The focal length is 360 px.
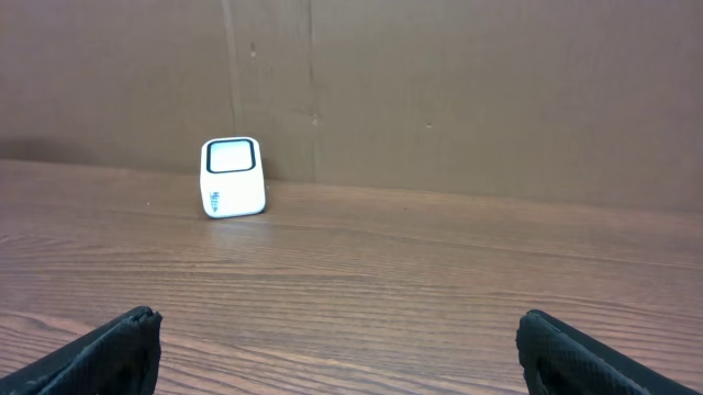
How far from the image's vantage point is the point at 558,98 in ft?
1.73

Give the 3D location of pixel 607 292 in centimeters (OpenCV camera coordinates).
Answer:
(28.4, 10.6, 38.6)

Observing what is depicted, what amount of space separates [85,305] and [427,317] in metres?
0.35

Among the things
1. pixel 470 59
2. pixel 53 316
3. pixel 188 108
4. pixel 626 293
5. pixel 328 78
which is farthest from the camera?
pixel 188 108

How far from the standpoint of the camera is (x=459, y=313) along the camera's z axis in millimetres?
357

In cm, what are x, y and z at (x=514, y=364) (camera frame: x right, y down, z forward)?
(14.2, 14.4, 30.2)

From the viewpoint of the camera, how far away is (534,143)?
56.1 centimetres

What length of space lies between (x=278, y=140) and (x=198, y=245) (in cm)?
25.0

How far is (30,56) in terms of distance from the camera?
0.67 m

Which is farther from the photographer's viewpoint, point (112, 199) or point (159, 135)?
point (159, 135)

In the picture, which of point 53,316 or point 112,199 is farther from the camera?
point 112,199

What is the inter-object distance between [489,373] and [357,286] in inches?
6.03

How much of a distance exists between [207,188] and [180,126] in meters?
0.23

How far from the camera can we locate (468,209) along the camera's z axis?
22.27 inches

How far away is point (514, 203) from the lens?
0.59 metres

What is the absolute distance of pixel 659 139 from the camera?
52.6 cm

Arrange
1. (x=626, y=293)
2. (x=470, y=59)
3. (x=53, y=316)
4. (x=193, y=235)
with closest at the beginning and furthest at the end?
1. (x=53, y=316)
2. (x=626, y=293)
3. (x=193, y=235)
4. (x=470, y=59)

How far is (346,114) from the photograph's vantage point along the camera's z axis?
0.60 m

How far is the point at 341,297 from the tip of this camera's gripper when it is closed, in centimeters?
29.1

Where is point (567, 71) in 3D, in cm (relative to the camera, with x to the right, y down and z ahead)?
(31.7, -18.0, 51.1)

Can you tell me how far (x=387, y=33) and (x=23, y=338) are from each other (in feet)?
1.83

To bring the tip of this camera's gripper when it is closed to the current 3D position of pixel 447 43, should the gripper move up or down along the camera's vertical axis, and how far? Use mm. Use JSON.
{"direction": "up", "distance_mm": 261}

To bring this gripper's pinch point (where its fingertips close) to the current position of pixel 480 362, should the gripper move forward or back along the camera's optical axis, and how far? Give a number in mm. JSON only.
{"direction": "forward", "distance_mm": 209}

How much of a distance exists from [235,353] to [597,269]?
16.36 inches

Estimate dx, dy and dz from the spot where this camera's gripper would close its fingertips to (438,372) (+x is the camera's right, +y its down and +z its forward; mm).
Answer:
(75, 112, 200)

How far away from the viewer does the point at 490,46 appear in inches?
20.30
